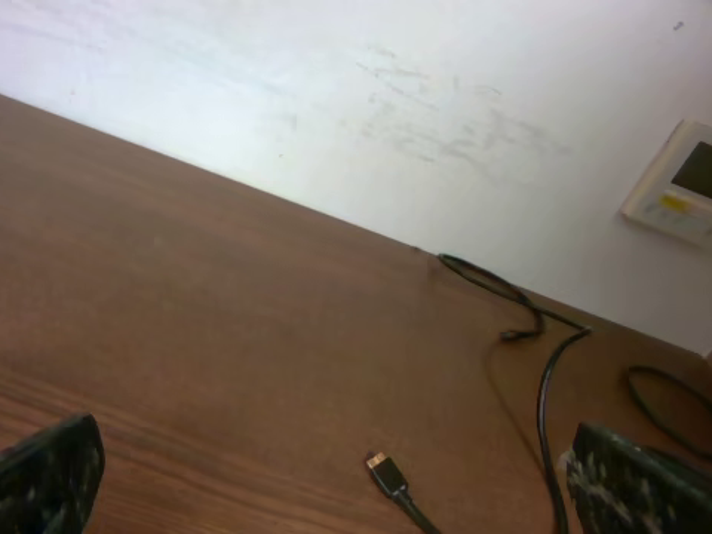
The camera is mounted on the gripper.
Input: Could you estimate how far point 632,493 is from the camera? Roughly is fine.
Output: Approx. 8cm.
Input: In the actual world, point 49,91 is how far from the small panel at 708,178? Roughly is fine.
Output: Approx. 80cm.
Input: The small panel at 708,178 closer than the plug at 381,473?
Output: No.
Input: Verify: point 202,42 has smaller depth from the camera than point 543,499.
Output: No.
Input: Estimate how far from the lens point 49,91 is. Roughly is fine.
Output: Approx. 58cm.
